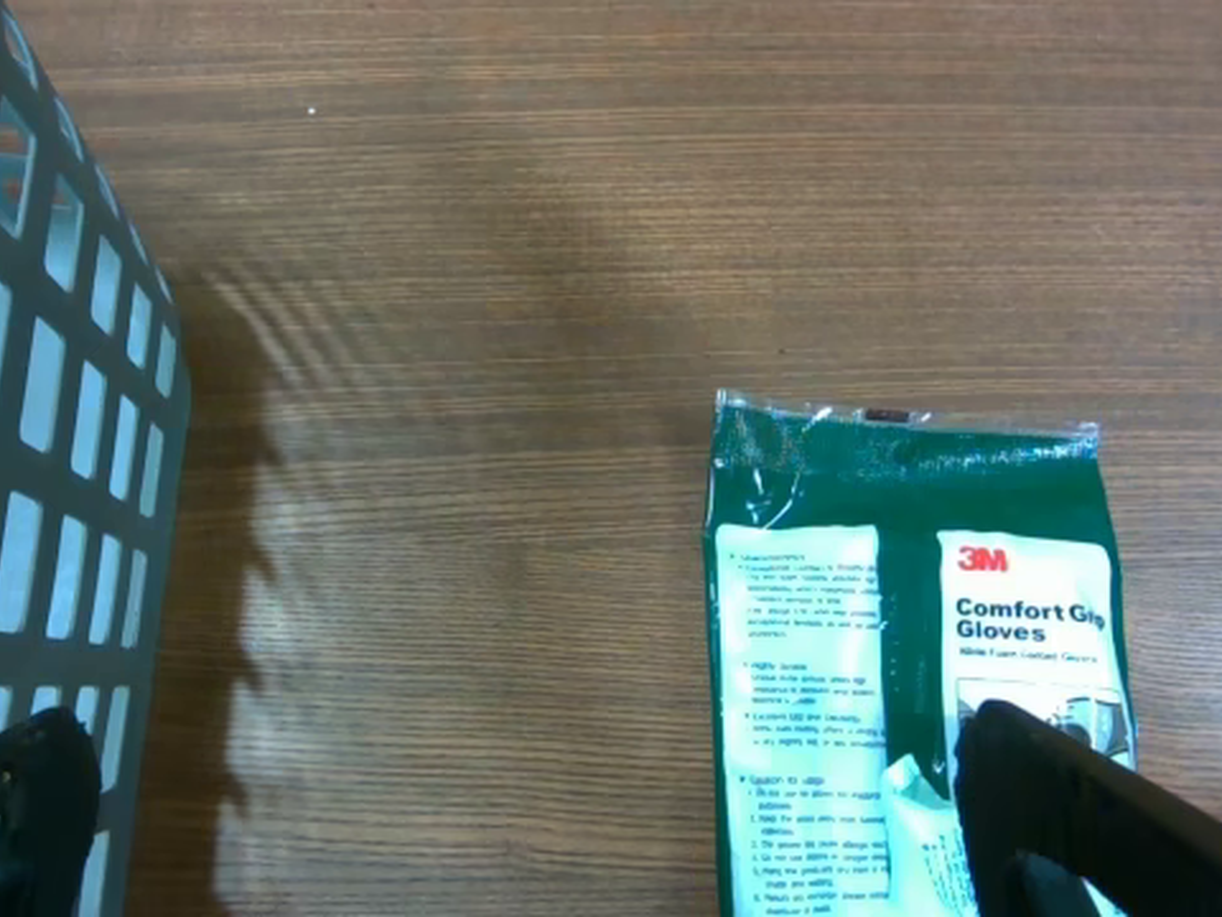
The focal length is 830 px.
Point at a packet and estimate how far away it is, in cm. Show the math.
Pixel: (910, 536)
Edge pixels: (712, 659), (1121, 640)
Size in the image = sqrt((1121 - 712)^2 + (659 - 640)^2) = 409 px
Real size ≈ 13.2 cm
Depth = focal length * real size / size in the image = 830 * 13.2 / 409 = 26.8 cm
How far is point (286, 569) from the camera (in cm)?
28.1
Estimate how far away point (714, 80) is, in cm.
33.4
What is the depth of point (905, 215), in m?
0.317
